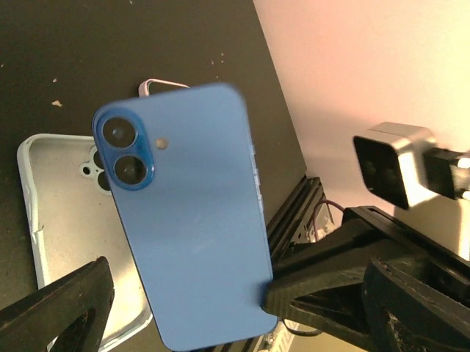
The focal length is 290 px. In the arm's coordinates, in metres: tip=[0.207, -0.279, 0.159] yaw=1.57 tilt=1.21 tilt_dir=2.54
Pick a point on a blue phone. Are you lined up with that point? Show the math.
Blue phone: pixel (177, 152)
Where the gripper would land if it went straight down: (31, 290)
Error right in the image: about -0.006 m, after correcting for the viewing angle (in raw pixels, the point is right of the landing spot)
Error up in the image: about 0.055 m
Image right, in the arm's axes = (cos(yaw), sin(yaw)) = (cos(1.57), sin(1.57)) = (0.001, 1.000)
Image up, in the arm's axes = (-sin(yaw), cos(yaw)) = (-1.000, 0.001)
Move = error right * image right + error up * image up = -0.006 * (0.001, 1.000) + 0.055 * (-1.000, 0.001) = (-0.055, -0.006) m
Goal = tip + move = (0.207, -0.279) + (-0.055, -0.006) = (0.152, -0.285) m
Length of the move = sqrt((-0.055)^2 + (-0.006)^2) = 0.055 m
Lined up (within 0.02 m)? 0.055 >= 0.02, so no
